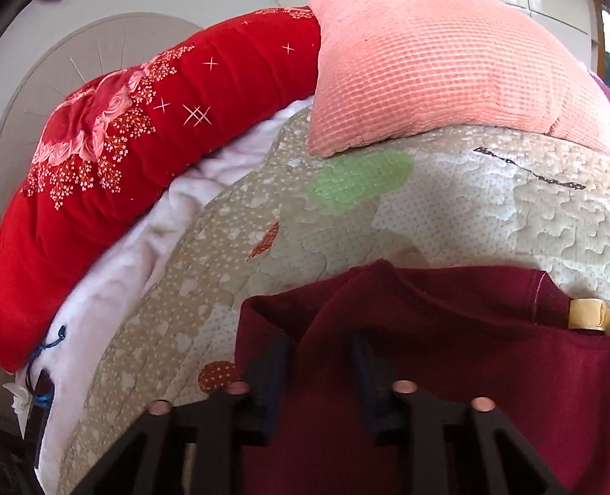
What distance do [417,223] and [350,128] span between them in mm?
103

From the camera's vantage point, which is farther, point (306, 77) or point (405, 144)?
point (306, 77)

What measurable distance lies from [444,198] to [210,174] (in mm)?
276

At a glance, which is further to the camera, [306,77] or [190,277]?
[306,77]

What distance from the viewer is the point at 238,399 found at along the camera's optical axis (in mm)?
68

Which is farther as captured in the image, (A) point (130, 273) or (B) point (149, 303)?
(A) point (130, 273)

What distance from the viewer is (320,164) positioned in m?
0.236

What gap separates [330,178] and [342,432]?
186 millimetres

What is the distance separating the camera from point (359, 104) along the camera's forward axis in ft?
0.637

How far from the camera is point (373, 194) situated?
0.189 metres

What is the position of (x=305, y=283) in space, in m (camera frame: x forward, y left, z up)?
(0.165, 0.000, -0.023)

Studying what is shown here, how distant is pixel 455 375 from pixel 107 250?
402 mm

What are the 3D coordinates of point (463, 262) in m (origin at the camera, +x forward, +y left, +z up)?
(0.139, -0.097, -0.007)

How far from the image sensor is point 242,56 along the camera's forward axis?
28.4 cm

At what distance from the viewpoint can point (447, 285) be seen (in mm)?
122

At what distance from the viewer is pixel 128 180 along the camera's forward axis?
0.252 meters

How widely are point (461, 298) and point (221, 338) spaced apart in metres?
0.147

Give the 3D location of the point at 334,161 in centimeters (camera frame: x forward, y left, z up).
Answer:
(23.0, -2.7, 7.9)

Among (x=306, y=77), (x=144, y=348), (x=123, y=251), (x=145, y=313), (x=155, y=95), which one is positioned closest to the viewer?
(x=144, y=348)

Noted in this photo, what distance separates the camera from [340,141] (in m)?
0.216

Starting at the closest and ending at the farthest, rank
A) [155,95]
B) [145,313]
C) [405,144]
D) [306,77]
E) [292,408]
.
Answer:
[292,408] → [145,313] → [405,144] → [155,95] → [306,77]

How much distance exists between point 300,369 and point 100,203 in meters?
0.293

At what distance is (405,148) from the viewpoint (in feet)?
0.689
